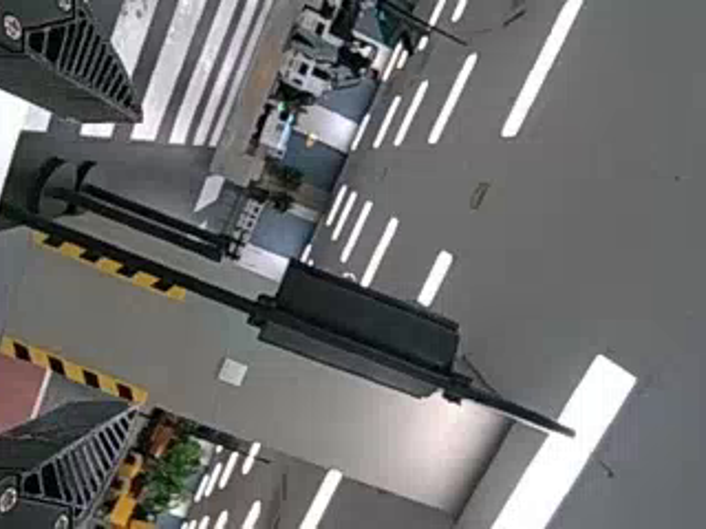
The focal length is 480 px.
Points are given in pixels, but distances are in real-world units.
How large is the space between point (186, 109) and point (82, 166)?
162.0 cm

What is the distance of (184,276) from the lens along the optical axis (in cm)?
156.8

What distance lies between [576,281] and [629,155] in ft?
2.394

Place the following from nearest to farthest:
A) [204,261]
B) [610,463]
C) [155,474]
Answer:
[610,463]
[204,261]
[155,474]

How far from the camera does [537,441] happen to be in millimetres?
2396

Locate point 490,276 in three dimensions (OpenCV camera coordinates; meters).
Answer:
(1.001, 0.088, 3.594)

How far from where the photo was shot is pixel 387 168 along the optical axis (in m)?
8.220

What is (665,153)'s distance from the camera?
2.443 m

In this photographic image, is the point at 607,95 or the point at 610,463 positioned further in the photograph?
the point at 607,95

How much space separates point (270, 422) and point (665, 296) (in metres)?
1.883

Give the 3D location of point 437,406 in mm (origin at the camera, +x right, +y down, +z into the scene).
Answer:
(433, 738, 2518)

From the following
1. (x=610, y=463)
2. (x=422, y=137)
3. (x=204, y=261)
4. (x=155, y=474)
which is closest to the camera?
(x=610, y=463)

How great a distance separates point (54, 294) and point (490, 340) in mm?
2582

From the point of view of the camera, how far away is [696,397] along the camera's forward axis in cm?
180.5

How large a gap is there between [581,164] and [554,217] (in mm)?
357

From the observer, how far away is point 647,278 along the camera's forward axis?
7.344ft

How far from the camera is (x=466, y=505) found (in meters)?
2.655

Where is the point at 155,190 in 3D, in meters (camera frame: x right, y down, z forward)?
(-1.651, -0.619, 3.858)

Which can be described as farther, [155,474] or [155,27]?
[155,474]

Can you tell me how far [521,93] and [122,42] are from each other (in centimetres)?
334.6

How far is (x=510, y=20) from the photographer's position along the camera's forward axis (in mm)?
5354

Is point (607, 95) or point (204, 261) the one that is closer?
point (204, 261)

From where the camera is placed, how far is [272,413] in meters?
2.403
